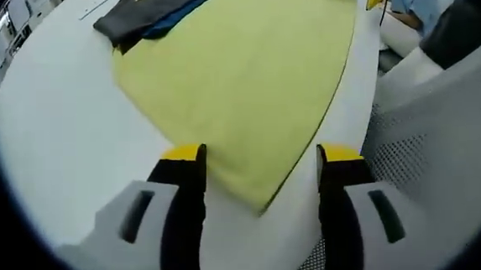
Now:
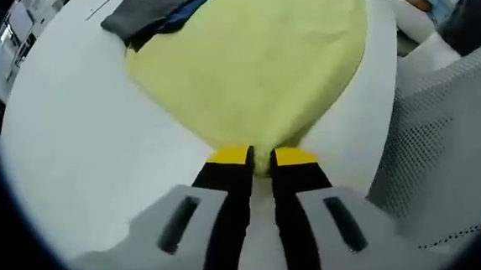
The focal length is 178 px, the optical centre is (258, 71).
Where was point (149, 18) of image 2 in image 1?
[137, 24]
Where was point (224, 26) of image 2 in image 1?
[206, 37]
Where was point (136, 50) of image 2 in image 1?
[122, 53]
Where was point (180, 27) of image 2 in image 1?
[164, 34]
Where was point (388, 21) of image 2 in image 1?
[372, 38]
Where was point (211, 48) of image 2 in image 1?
[192, 57]
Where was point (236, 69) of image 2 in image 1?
[212, 79]
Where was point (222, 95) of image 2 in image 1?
[197, 103]
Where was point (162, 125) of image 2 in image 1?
[139, 127]
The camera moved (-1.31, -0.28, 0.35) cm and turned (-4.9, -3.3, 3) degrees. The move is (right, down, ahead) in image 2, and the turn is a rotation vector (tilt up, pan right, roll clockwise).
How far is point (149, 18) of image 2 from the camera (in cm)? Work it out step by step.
Same point in image 1: (137, 24)
Lens distortion: too large to triangulate
Depth by eye ~ 20.5 cm
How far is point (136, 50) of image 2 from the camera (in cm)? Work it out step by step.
Same point in image 1: (122, 53)
Lens distortion: too large to triangulate
Depth by eye ~ 17.7 cm
